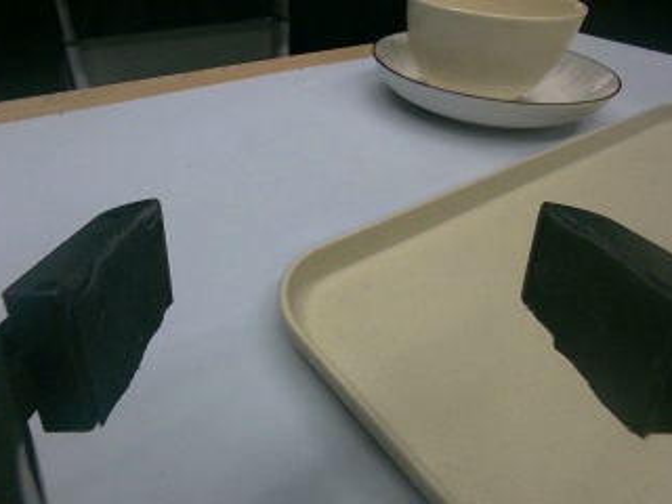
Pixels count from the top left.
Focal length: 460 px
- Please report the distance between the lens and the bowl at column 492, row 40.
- approx. 28.7 cm
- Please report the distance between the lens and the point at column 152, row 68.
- approx. 158.7 cm
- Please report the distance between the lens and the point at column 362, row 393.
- approx. 14.8 cm
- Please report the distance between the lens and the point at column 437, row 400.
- approx. 14.8 cm
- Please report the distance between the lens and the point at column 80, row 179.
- approx. 23.9 cm
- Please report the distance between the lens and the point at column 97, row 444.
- approx. 12.9 cm
